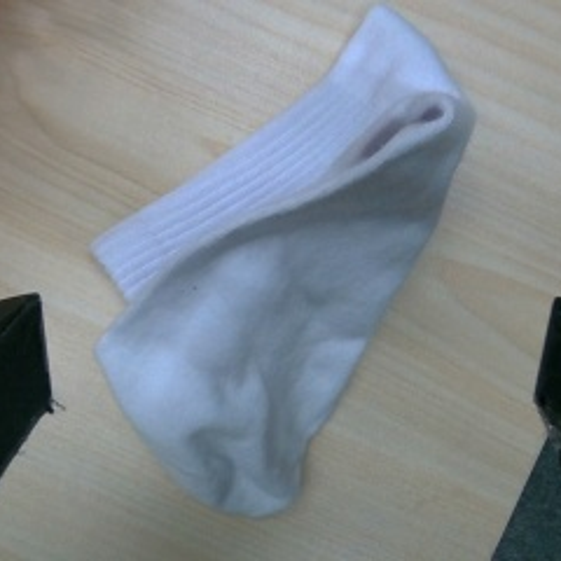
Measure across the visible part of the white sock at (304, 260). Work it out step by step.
Real span ≈ 7.6 cm
Endpoints: (171, 192), (387, 303)
Span in pixels = √((387 − 171)² + (303 − 192)²) = 243 px
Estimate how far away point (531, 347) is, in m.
0.168
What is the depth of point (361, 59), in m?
0.163
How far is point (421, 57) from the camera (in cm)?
15.7
